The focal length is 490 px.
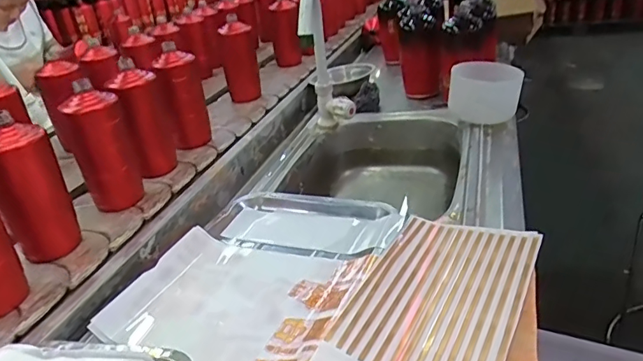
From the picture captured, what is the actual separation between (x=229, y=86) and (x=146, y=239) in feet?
2.180

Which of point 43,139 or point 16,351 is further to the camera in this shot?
point 43,139

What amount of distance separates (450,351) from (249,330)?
0.674 feet

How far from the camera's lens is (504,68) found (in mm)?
973

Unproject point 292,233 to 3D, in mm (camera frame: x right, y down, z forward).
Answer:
(-41, 76, 694)

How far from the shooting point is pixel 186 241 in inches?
25.59

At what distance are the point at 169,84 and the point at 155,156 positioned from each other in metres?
0.134

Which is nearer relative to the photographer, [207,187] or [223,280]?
[223,280]

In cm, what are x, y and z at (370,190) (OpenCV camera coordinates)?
(10.3, 2.0, 103.3)

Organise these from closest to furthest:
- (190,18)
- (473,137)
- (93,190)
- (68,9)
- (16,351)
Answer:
(16,351), (93,190), (473,137), (190,18), (68,9)

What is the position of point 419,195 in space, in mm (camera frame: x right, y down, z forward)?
(196, 30, 989)

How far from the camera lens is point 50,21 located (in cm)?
195.5

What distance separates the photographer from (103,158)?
738mm

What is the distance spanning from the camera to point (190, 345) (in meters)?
0.500

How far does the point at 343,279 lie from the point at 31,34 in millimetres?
1648

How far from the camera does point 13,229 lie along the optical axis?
2.103ft

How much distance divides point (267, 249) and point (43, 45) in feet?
5.071

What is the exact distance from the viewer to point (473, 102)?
39.71 inches

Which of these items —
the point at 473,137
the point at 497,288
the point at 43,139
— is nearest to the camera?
the point at 497,288

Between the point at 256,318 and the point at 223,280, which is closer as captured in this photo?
the point at 256,318

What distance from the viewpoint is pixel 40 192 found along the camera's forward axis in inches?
24.56

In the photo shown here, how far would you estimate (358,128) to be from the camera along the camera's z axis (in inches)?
41.80

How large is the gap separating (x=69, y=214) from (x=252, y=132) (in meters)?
0.381
